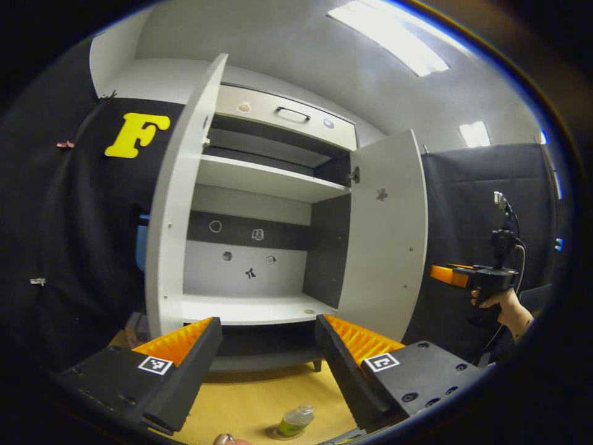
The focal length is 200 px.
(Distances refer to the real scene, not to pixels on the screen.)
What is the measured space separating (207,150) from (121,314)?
96.3cm

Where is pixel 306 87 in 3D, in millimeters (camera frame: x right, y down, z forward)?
(164, -1528, 1552)

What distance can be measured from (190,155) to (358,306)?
586mm

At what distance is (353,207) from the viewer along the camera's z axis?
2.026ft

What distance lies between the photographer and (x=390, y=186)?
0.490 metres

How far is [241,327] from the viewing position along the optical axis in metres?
0.745

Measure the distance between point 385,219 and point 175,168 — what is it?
1.609 feet

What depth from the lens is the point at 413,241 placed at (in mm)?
406

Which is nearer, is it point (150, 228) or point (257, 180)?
point (150, 228)

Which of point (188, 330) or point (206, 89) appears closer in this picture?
point (188, 330)

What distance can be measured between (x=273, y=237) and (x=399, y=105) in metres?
2.118

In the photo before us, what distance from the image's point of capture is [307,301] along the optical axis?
69.6 cm

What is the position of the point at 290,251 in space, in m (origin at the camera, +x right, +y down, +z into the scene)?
(-0.023, 0.139, 0.817)

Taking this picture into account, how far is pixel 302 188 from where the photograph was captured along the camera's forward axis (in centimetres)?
66.5

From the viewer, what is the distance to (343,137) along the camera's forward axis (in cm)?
63.8

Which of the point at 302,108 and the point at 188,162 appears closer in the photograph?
the point at 188,162

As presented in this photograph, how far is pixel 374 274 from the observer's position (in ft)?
1.622
